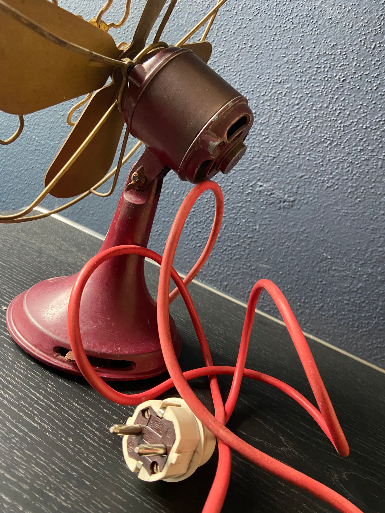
Operator: Grasp planning: width of the white electrical plug at x=165, y=441? Roughly is fine. Tell me briefly.
Robot: Just about 4 centimetres.
Operator: Let me know the length of the fan stand at x=100, y=306. Roughly is fine. Tell me briefly.
Robot: Estimated 15 centimetres.
Operator: Let me know the depth of the brass fan blade at x=93, y=151. Roughly is fine. Answer in a sentence.
Robot: I'd estimate 35 centimetres.
